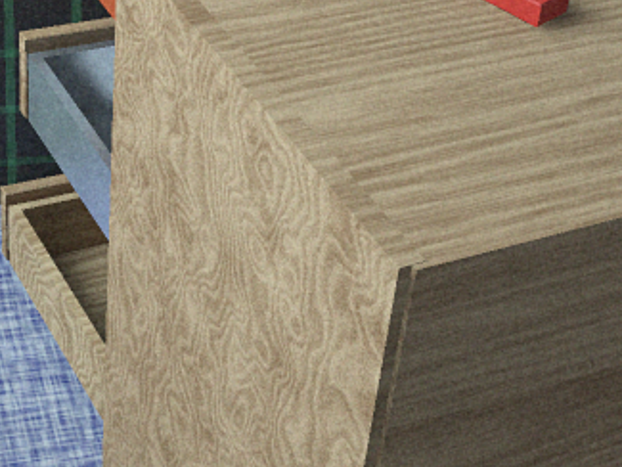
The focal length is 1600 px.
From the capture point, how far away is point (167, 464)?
1013 mm

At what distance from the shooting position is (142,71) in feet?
2.96

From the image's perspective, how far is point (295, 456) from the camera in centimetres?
82.7

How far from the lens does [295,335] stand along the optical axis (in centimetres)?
79.4

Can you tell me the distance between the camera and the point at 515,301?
0.73 metres

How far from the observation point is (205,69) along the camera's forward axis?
823 millimetres
